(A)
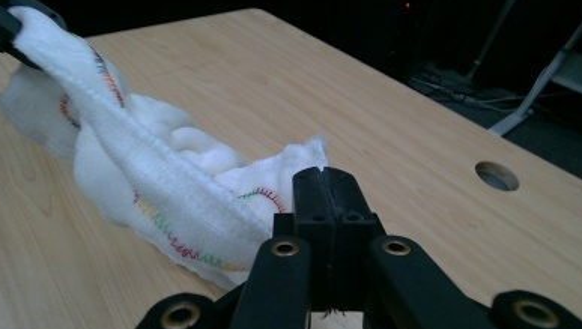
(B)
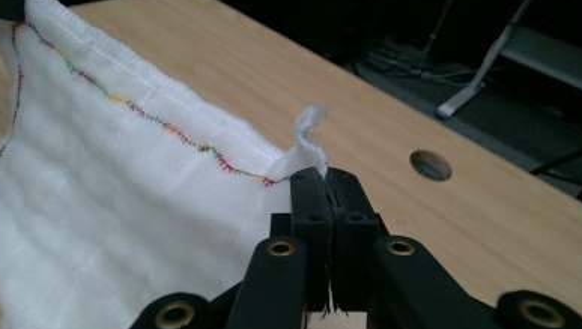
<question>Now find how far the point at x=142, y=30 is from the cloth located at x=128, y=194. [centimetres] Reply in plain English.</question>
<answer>Approximately 40.1 centimeters.</answer>
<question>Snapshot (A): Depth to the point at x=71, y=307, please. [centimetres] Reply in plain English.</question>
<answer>That's 22.0 centimeters.</answer>
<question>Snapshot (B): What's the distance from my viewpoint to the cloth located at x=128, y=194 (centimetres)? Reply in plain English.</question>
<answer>17.1 centimeters.</answer>
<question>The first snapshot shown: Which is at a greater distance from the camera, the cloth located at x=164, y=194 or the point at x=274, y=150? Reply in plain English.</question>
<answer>The point at x=274, y=150 is further.</answer>
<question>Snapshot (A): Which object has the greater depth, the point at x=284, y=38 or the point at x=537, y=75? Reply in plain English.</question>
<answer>The point at x=537, y=75 sits farther back.</answer>
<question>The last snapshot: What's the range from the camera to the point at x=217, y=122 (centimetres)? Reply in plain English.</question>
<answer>Around 15.9 centimeters.</answer>
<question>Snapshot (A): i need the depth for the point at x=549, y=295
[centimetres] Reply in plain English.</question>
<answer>I'd estimate 26.8 centimeters.</answer>
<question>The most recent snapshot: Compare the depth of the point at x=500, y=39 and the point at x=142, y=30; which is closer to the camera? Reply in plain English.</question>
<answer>Should be the point at x=142, y=30.</answer>
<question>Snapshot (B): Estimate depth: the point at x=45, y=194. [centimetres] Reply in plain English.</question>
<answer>Maybe 20.7 centimeters.</answer>
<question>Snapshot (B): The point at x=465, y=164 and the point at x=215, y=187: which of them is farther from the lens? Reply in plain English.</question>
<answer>the point at x=465, y=164</answer>
